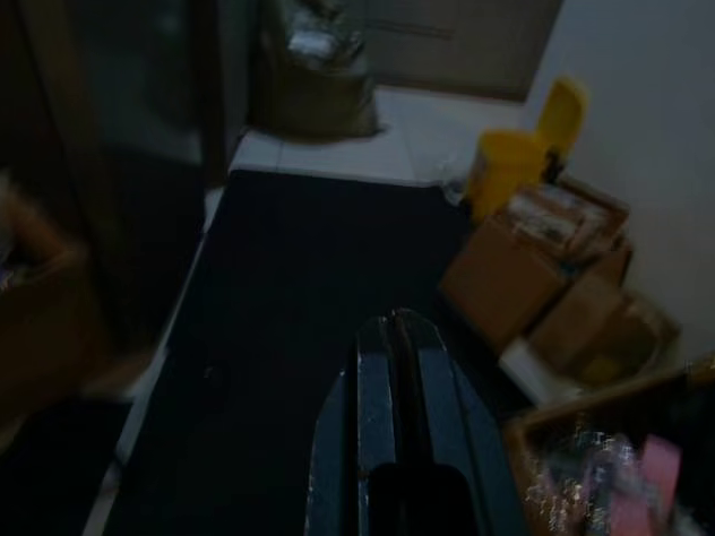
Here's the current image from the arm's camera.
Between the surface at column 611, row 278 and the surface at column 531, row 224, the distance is 8.1 inches.
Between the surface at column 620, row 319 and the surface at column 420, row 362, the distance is 37.4 inches.
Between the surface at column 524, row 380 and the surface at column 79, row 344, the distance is 33.2 inches.
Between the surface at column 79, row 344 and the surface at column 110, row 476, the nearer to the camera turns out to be the surface at column 79, row 344.
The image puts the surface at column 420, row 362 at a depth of 3.1 inches.
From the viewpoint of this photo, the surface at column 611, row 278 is 39.4 inches away.
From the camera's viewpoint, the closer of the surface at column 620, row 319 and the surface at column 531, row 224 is the surface at column 620, row 319.
